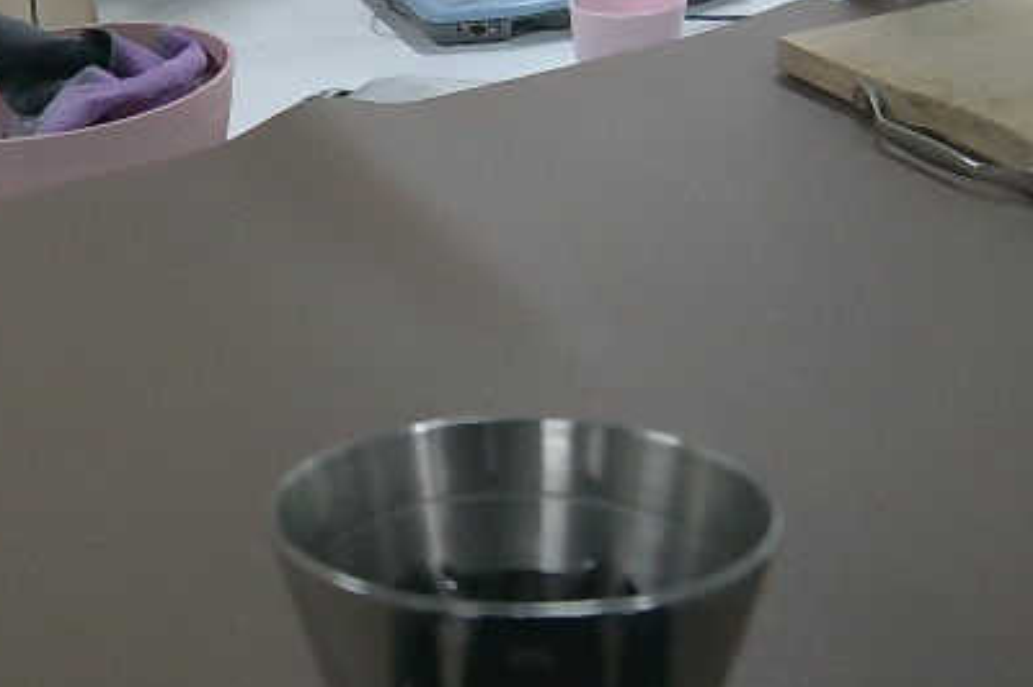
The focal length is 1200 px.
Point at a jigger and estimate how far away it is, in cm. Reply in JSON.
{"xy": [476, 561], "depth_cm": 18.5}
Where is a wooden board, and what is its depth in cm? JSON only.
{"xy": [969, 71], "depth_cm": 51.7}
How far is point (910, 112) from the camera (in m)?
0.503
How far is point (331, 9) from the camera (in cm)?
110.4
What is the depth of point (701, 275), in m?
0.417
